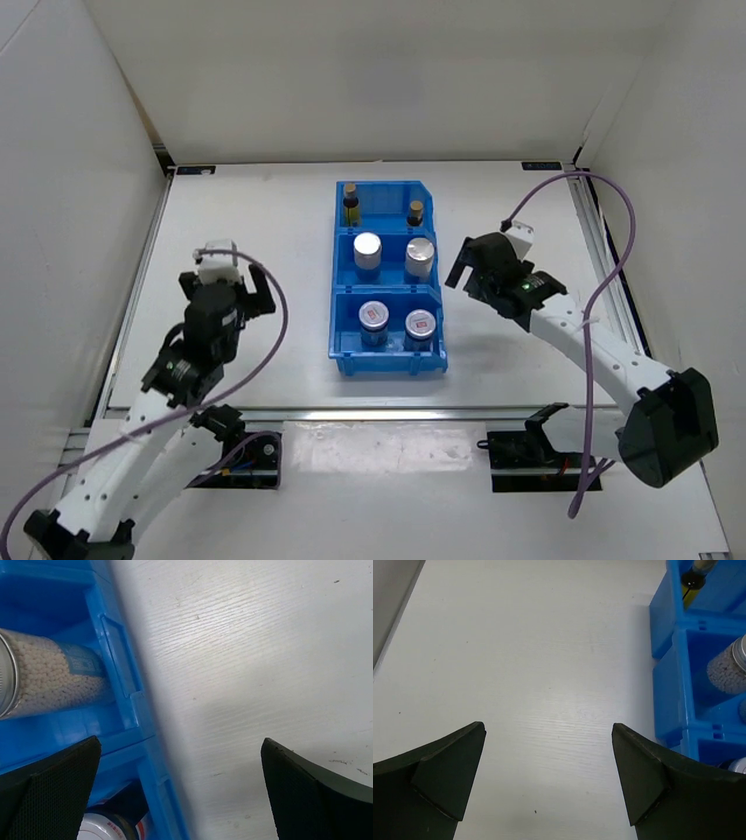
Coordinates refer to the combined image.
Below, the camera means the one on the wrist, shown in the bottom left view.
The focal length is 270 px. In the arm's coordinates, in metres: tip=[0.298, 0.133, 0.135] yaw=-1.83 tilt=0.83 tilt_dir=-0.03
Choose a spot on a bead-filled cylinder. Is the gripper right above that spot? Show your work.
Bead-filled cylinder: pixel (47, 676)
Where the gripper would land: (216, 721)
Gap right in the picture ~ -0.093 m
Gap up in the picture ~ 0.038 m
Picture right, in the arm's axes = (cos(yaw), sin(yaw)) = (cos(-1.83), sin(-1.83)) = (-0.256, -0.967)
Picture up, in the arm's axes = (-sin(yaw), cos(yaw)) = (0.967, -0.256)
Move = gap right * picture right + gap up * picture up = -0.093 * (-0.256, -0.967) + 0.038 * (0.967, -0.256) = (0.061, 0.080) m
New position = tip + move = (0.298, 0.133) + (0.061, 0.080) = (0.359, 0.213) m
Distance to move = sqrt(0.061**2 + 0.080**2) = 0.101 m
Lined up (within 0.02 m)? 0.101 >= 0.02, so no
